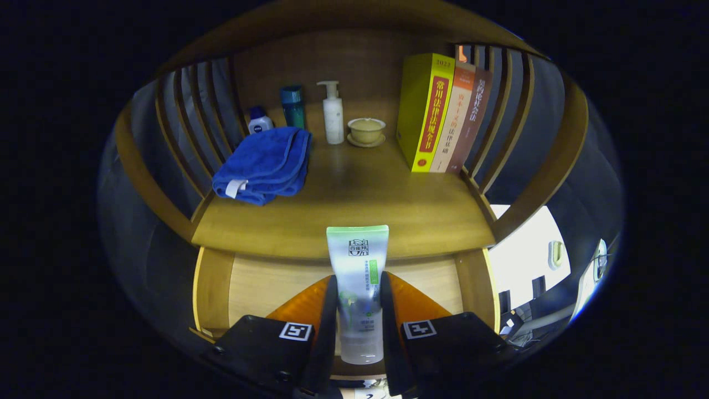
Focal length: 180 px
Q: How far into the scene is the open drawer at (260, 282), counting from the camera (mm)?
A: The distance between the lens and the open drawer at (260, 282) is 308mm.
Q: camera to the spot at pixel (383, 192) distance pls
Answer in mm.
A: The spot at pixel (383, 192) lies at roughly 311mm from the camera.
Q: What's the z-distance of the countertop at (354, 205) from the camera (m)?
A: Along the camera's viewing axis, the countertop at (354, 205) is 0.290m out.
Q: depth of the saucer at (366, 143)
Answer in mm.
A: The distance between the lens and the saucer at (366, 143) is 389mm.
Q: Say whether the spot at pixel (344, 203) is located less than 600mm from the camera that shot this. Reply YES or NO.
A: YES
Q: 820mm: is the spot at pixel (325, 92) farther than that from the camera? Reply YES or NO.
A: NO
